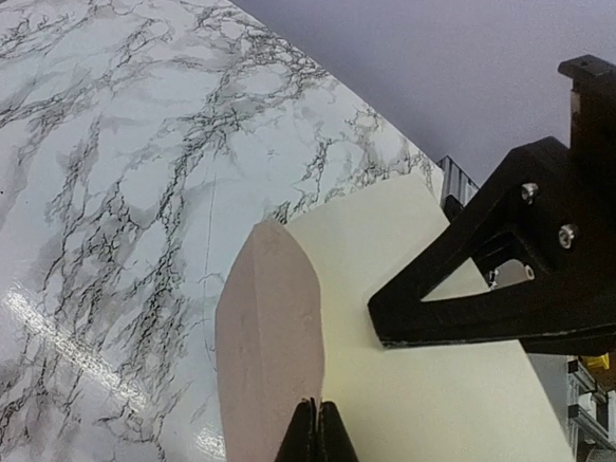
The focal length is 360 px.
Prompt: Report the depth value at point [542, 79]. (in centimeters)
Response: Roughly 48.8 centimeters.

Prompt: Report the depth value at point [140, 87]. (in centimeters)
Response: It's about 35.5 centimeters away.

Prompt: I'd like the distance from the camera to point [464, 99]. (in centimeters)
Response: I'd estimate 57.4 centimeters.

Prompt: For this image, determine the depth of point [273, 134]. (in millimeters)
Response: Roughly 430 millimeters from the viewpoint.

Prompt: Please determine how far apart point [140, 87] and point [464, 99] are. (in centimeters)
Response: It comes to 52.7 centimeters.

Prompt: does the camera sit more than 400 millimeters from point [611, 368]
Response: yep

